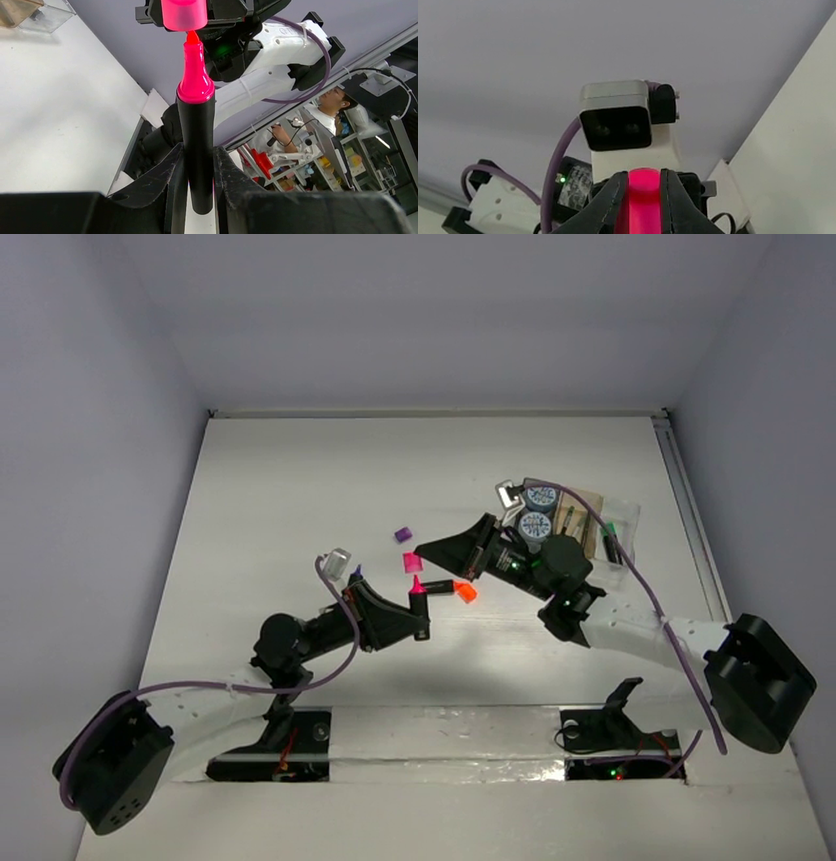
<question>Measure the gap from the fingertips to the pink cap seen at <645, 218>.</question>
<answer>15 mm.</answer>
